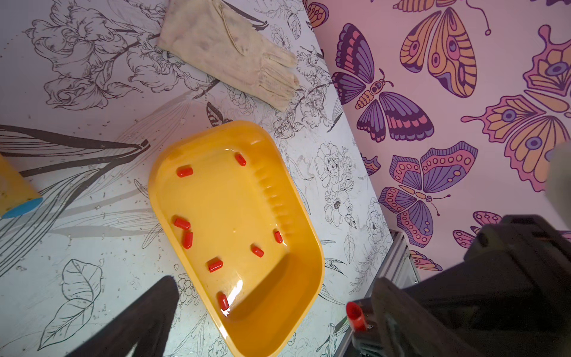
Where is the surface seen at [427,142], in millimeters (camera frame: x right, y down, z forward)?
(366, -74, 482)

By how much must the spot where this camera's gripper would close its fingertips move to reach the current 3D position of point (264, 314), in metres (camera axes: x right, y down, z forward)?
(-0.016, 0.128, 0.177)

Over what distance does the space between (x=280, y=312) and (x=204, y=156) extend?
22.2cm

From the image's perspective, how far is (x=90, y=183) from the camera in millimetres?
205

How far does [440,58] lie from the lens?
413mm

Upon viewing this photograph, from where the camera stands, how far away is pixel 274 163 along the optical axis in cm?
28.2

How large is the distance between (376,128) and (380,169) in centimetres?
11.4

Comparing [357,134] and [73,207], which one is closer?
[73,207]

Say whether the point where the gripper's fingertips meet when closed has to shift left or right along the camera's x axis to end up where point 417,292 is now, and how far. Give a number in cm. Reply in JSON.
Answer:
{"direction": "right", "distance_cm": 7.4}

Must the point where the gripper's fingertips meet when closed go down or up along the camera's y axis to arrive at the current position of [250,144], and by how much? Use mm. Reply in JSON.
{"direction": "up", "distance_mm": 92}

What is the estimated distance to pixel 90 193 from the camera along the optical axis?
20.4 cm

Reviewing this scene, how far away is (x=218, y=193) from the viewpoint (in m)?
0.283

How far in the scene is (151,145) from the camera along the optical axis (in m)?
0.245

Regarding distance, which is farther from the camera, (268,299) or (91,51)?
(268,299)

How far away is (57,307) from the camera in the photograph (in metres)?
0.177

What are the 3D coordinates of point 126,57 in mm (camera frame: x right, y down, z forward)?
(-184, -136, 246)

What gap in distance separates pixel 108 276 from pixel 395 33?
2.100 ft

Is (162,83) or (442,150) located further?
(442,150)

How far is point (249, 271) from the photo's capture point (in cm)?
29.0

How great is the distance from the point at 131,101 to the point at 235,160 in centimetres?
14.4

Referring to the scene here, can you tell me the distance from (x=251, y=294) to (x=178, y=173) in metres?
0.187

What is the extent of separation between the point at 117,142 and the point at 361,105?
0.553 meters

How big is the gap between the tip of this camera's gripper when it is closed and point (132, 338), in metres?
0.056

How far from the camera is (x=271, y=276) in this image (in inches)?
12.14

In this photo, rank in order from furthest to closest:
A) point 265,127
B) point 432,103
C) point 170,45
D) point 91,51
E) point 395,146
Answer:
point 395,146, point 432,103, point 265,127, point 170,45, point 91,51

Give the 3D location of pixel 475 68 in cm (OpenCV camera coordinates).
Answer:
(38.6, -19.2, 38.6)

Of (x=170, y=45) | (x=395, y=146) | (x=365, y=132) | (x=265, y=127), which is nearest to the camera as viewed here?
(x=170, y=45)
